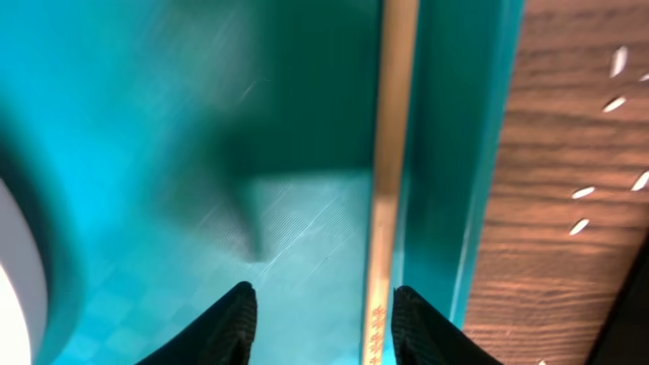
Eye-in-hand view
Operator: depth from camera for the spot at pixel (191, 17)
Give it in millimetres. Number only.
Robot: 75
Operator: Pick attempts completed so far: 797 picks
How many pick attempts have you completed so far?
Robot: I have completed 797 picks so far.
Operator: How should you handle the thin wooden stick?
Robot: Close the fingers on it gently around its middle and keep it level while lifting so it doesn't slip or snap.
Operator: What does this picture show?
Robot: It shows a close view from your gripper of a thin wooden stick lying in a blue-green tray on a brown wood-grain surface.
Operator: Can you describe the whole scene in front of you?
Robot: A thin wooden stick lies in a blue-green tray, with the two black fingers of your gripper at the bottom of the view. To the right of the tray is a brown wood-grain surface scattered with small white grain-like bits. Part of a rounded white object shows at the left edge, and something black is at the lower right.
